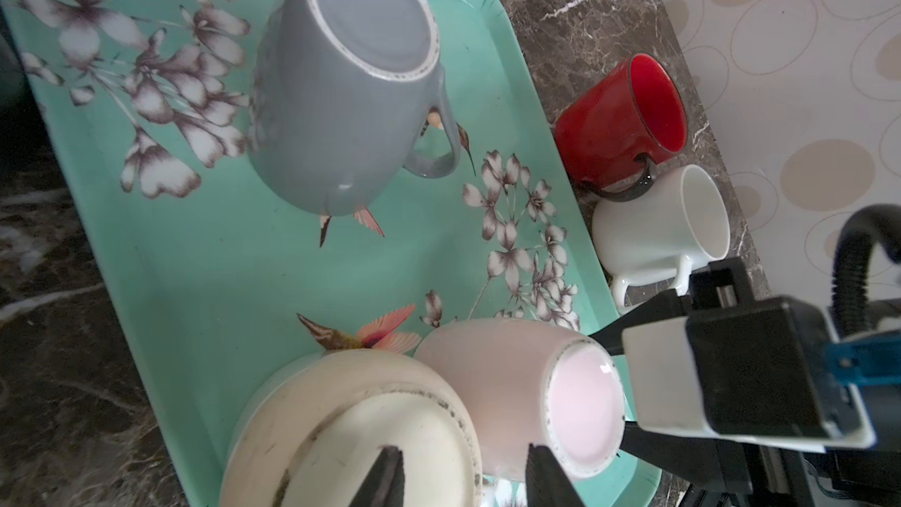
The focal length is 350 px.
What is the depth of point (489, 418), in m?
0.147
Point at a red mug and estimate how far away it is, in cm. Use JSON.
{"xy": [621, 130], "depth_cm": 28.6}
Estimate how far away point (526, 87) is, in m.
0.317
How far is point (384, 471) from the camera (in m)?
0.081
